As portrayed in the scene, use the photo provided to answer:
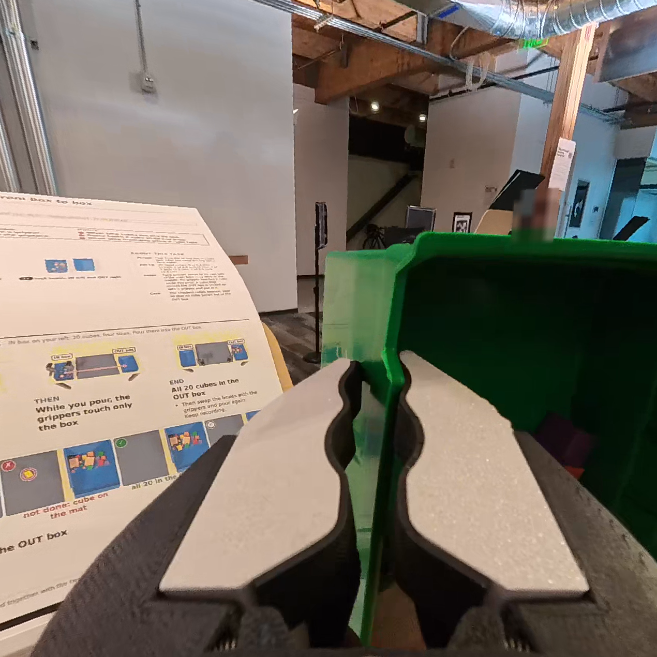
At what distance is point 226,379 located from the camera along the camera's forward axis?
37.9 centimetres

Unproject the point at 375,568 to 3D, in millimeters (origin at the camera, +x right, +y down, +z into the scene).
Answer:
(16, 78, 123)

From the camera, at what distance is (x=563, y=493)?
0.070 m

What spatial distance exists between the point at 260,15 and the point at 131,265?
193.97 inches

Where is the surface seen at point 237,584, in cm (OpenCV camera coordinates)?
(-1.4, 3.9, 6.0)

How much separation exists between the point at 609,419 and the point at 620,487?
41mm

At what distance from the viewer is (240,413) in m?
0.367

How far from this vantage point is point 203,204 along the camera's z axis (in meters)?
4.522

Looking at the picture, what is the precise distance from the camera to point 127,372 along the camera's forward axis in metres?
0.354

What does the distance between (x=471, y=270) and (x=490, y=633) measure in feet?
0.590

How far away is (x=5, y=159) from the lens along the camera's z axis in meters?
3.606

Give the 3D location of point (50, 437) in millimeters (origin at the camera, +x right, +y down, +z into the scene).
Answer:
(-192, 82, 310)

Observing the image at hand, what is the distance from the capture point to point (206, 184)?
14.800 ft

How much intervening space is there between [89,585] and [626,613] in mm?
80

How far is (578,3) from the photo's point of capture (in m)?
3.539

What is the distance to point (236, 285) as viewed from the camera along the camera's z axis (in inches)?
17.70
